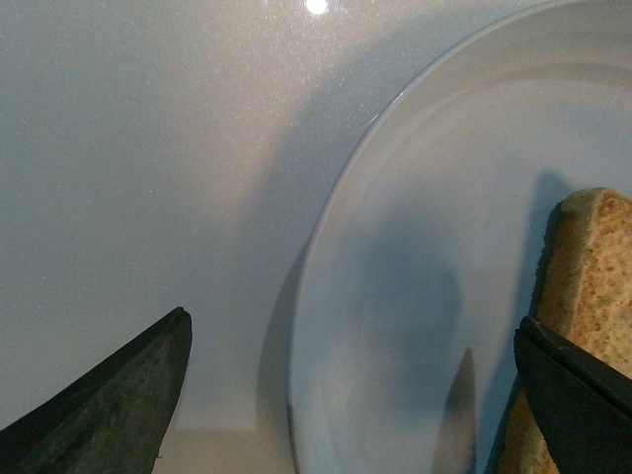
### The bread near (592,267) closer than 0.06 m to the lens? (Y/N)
N

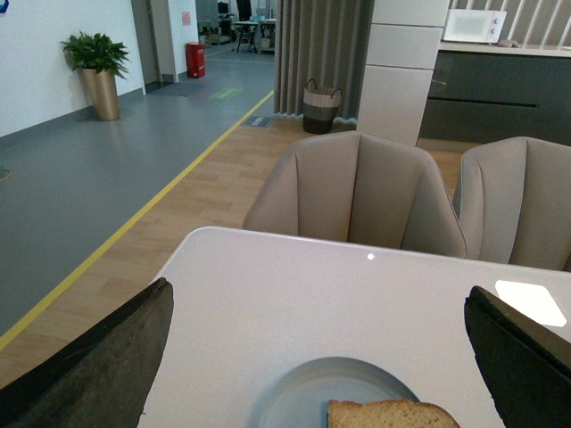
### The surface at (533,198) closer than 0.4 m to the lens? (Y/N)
N

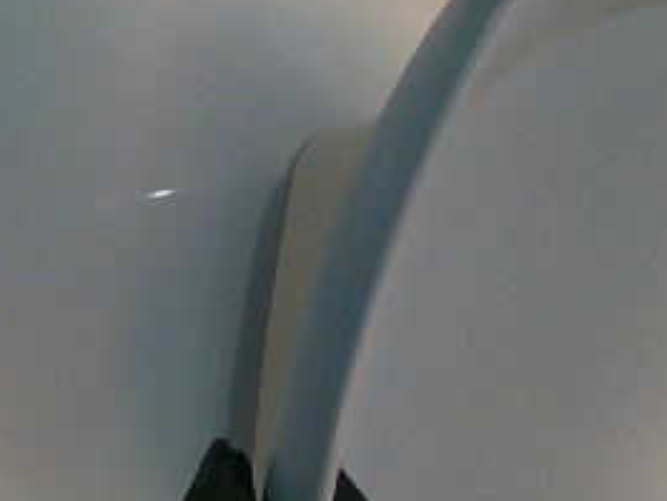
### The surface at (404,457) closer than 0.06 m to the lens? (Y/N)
N

